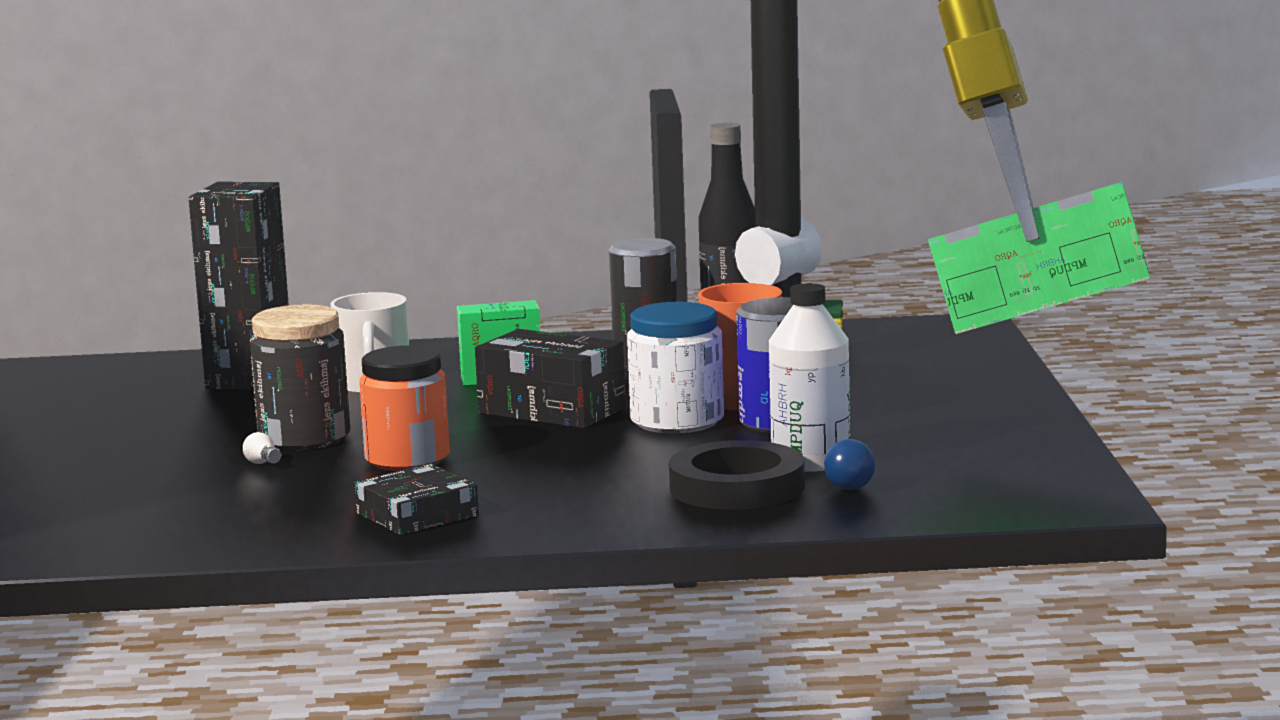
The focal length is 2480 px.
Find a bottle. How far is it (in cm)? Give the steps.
Pixel: (809, 378)
Edges: (807, 283), (811, 470)
Size in the image = sqrt((811 - 807)**2 + (470 - 283)**2) = 187 px
Real size ~ 16.1 cm
Distance = focal length * real size / size in the image = 2480 * 16.1 / 187 = 213.5 cm
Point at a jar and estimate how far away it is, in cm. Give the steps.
Pixel: (300, 376)
Edges: (294, 305), (305, 449)
Size in the image = sqrt((305 - 294)**2 + (449 - 305)**2) = 144 px
Real size ~ 13.2 cm
Distance = focal length * real size / size in the image = 2480 * 13.2 / 144 = 227.3 cm
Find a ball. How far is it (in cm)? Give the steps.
Pixel: (849, 464)
Edges: (824, 464), (874, 464)
Size in the image = 874 - 824 = 50 px
Real size ~ 4.1 cm
Distance = focal length * real size / size in the image = 2480 * 4.1 / 50 = 203.4 cm
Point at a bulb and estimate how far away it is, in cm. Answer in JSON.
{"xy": [260, 449], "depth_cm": 218.9}
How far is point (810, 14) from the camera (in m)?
6.17
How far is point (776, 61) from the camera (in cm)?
234.7
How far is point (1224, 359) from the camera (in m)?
5.36
